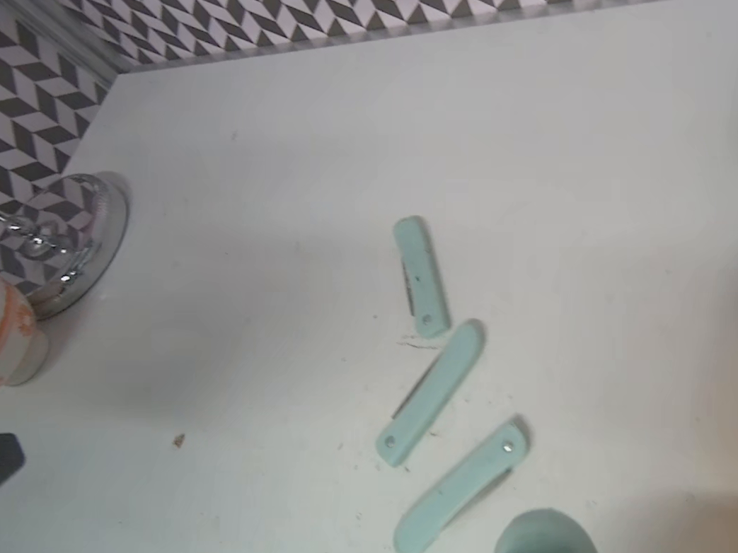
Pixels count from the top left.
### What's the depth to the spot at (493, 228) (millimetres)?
Roughly 334 mm.

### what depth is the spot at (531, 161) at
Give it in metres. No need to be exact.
Roughly 0.34 m.

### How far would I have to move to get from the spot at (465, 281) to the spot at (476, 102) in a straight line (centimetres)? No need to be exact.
Roughly 16 cm.

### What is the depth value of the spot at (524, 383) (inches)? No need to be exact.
Roughly 11 in.

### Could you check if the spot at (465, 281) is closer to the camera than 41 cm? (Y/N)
Y.

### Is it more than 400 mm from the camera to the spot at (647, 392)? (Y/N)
N.

